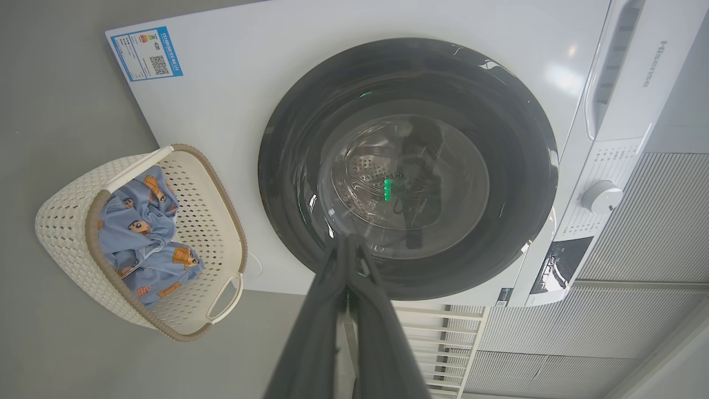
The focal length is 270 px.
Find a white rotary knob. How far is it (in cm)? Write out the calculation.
Pixel: (601, 197)
Edge pixels: (591, 211), (613, 183)
Apparent span = sqrt((613 - 591)^2 + (211 - 183)^2) = 36 px
Real span: about 5.1 cm
Depth = focal length * real span / apparent span = 270 * 5.1 / 36 = 38.2 cm
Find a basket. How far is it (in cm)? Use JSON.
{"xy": [183, 317], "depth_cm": 45.0}
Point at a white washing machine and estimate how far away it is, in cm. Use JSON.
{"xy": [429, 125], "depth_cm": 42.1}
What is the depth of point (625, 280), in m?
1.424
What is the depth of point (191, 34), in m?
0.369
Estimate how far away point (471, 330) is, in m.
1.656
